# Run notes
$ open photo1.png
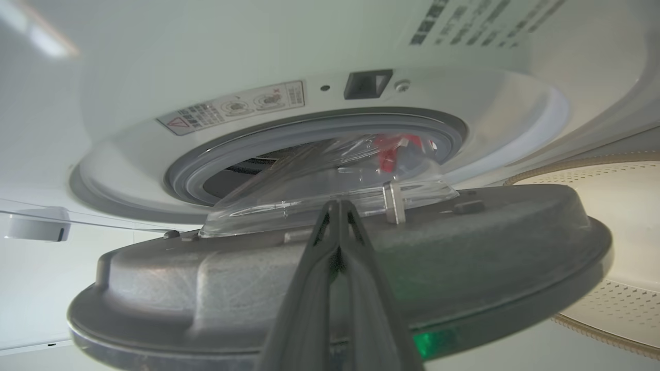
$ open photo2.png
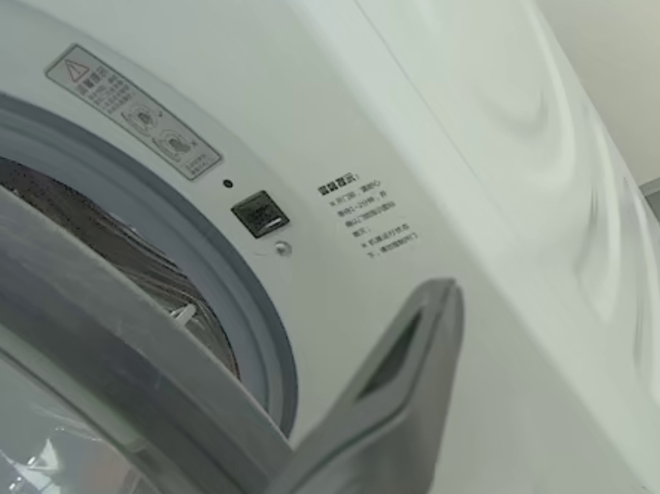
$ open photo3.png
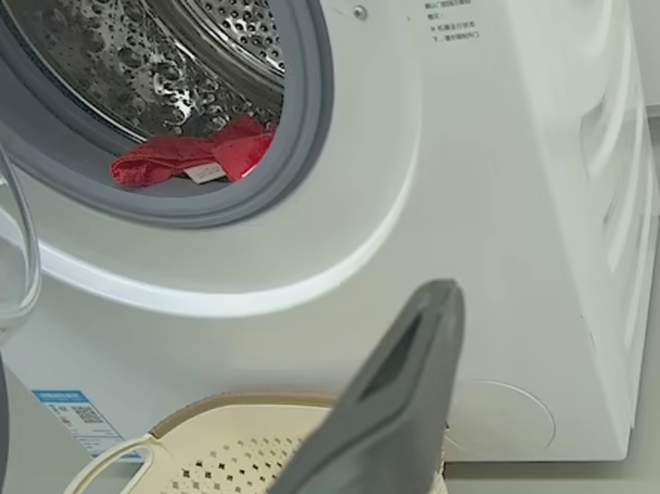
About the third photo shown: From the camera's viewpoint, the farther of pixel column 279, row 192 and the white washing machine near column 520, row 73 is pixel column 279, row 192.
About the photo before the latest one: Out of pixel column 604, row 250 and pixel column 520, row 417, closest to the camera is pixel column 520, row 417.
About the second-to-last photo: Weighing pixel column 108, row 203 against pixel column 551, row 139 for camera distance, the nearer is pixel column 108, row 203.
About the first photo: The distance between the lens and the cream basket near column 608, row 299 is 358 mm.
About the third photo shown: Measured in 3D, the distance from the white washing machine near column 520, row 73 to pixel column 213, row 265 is 317 mm.
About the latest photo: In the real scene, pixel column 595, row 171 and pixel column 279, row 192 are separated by 239 mm, point to point.
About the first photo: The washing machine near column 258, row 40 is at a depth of 82 mm.
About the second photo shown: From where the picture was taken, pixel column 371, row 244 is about 375 mm away.
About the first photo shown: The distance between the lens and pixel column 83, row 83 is 90 mm.
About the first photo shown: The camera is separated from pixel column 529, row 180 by 342 mm.
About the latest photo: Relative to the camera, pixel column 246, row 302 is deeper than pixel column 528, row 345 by 92 mm.
